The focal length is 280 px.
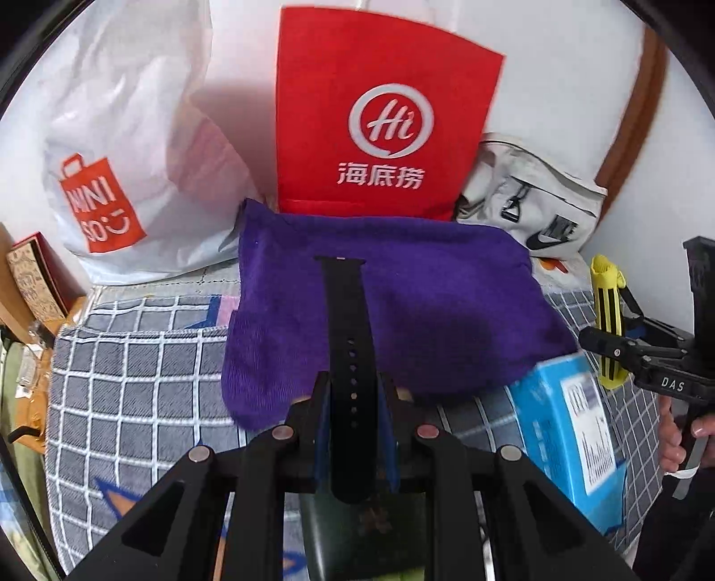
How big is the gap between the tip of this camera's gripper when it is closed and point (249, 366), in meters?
0.09

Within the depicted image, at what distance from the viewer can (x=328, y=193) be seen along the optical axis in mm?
289

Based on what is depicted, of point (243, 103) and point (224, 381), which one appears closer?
point (224, 381)

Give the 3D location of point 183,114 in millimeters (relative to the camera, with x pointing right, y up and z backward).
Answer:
(-123, 143, -132)

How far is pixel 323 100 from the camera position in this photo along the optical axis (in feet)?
0.65

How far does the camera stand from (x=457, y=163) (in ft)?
0.89

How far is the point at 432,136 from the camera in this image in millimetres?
240

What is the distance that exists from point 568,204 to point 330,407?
46.8 centimetres

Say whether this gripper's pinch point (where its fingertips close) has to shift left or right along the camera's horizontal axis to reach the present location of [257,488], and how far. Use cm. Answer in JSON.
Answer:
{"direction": "left", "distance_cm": 2.3}

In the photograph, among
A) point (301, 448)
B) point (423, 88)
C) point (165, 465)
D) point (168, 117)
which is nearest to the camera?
point (301, 448)

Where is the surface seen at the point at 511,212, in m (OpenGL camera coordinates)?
(0.228, 0.141, -0.329)

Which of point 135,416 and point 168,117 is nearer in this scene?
point 168,117

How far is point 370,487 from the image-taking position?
0.10 meters

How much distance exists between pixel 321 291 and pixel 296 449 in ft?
0.69

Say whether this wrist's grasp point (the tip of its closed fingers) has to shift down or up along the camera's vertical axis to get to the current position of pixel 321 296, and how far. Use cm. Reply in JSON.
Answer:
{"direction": "up", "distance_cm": 4.9}

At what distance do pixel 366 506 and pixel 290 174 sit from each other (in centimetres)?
29.8

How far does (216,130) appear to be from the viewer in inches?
7.47

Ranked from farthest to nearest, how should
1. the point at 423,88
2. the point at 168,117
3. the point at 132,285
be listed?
the point at 132,285 > the point at 423,88 > the point at 168,117

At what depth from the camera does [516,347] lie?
26.7 cm

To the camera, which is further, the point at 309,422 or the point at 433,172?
the point at 433,172

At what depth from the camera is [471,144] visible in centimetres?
25.0

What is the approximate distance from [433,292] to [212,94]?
0.37m

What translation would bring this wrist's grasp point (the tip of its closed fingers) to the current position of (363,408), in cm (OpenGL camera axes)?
(0.4, -0.5, 2.3)

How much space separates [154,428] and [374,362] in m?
0.20

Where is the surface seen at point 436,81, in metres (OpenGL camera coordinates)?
(0.081, 0.222, -0.187)

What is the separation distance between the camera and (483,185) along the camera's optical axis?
325mm

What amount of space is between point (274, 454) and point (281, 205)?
28.6cm
